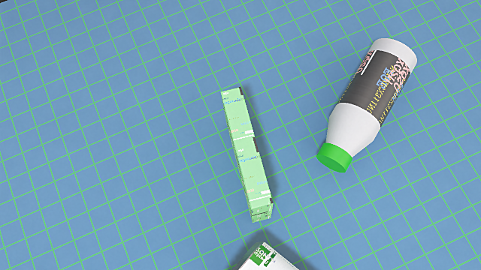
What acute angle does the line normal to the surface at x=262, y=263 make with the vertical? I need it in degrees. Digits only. 34
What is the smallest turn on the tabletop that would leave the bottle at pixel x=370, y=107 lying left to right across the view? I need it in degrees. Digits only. 58
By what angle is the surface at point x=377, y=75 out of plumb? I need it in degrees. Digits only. 82
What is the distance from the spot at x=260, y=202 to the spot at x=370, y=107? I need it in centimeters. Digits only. 13.9
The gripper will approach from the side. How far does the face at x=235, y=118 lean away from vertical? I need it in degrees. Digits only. 90
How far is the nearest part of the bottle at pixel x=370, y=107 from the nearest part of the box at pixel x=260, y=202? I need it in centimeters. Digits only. 5.4
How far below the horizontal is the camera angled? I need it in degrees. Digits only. 72
